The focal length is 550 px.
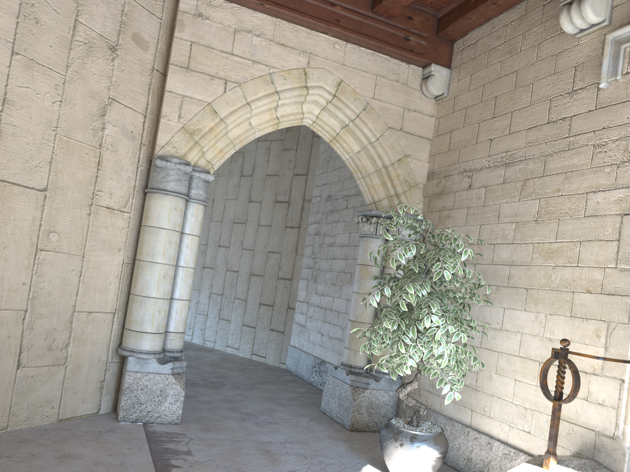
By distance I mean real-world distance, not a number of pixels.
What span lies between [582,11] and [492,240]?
1.41 m

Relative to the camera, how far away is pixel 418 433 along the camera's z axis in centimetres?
310

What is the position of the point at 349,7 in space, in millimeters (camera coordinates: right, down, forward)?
(253, -1883, 4032)

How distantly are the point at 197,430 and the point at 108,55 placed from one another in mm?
2460

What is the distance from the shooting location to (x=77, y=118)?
323 cm

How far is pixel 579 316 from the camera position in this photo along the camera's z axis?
288cm

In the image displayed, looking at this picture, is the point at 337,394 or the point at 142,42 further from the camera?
the point at 337,394

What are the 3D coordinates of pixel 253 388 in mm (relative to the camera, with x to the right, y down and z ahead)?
(-591, 1220, 5214)

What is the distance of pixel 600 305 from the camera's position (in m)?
2.78

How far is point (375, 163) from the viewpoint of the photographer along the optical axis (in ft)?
14.4

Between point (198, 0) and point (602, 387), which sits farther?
point (198, 0)

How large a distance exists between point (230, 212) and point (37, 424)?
15.8 ft

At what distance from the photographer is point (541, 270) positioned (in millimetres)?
3174

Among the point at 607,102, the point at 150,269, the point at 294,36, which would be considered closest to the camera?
the point at 607,102

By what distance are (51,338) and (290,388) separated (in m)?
2.75

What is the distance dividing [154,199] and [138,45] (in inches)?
40.0

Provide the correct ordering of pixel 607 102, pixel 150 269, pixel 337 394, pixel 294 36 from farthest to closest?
pixel 337 394, pixel 294 36, pixel 150 269, pixel 607 102

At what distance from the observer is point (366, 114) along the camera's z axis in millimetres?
4240

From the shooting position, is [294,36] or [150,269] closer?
[150,269]

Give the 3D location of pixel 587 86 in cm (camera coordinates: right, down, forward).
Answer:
(154, -98, 307)

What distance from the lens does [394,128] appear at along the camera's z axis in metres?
4.34

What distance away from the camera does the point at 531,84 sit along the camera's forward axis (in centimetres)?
350

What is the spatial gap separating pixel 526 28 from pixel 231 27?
2.01 m
